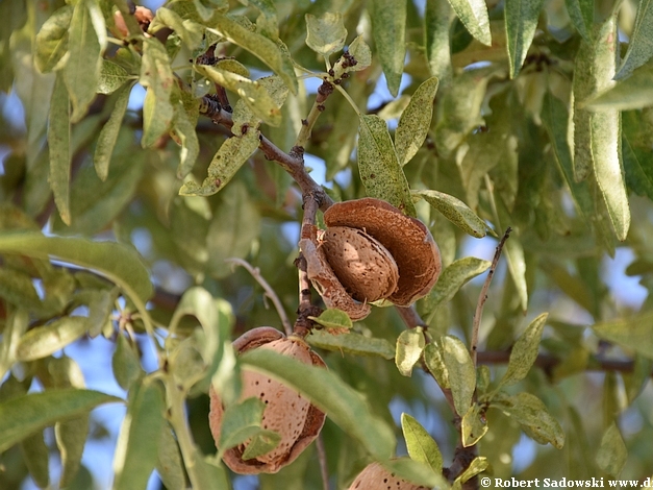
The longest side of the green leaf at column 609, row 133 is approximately 62 mm.
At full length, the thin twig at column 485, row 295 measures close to 42 mm.
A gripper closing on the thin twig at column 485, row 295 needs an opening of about 2 mm.
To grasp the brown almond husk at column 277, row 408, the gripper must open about 31 mm.
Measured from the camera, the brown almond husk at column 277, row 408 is 384 mm away.
